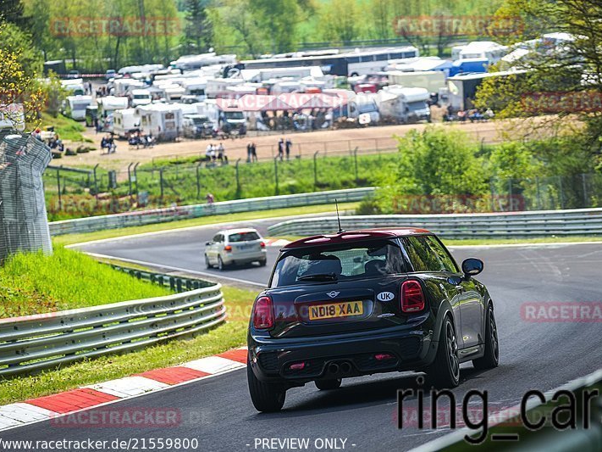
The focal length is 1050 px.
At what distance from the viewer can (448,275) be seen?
370 inches

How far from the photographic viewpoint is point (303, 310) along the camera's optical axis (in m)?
8.45

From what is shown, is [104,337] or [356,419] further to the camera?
[104,337]

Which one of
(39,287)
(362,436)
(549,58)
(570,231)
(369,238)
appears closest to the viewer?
(362,436)

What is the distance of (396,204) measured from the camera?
138 feet

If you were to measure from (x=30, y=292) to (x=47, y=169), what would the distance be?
4785cm

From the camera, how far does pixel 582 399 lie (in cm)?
240

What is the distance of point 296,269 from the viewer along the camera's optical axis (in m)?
8.80

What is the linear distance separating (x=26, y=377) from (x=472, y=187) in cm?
2982

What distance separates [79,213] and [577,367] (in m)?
49.1

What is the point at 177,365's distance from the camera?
13.5 m

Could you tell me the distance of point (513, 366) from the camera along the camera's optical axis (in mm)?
10196

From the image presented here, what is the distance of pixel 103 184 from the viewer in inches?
2432

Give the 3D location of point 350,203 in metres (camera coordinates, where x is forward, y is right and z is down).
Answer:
(58.78, 2.74, -1.23)

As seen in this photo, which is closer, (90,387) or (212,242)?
(90,387)

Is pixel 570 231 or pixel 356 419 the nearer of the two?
pixel 356 419

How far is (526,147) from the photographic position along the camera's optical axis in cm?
3985

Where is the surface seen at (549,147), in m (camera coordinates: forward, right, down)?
(38.10, 8.96, -2.81)

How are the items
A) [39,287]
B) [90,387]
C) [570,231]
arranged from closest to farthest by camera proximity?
[90,387], [39,287], [570,231]

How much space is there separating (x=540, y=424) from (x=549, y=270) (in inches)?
838

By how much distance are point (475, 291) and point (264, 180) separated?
55666mm

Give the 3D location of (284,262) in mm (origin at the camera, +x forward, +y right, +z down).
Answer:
(8867, -142, 306)

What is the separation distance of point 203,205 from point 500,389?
4929cm
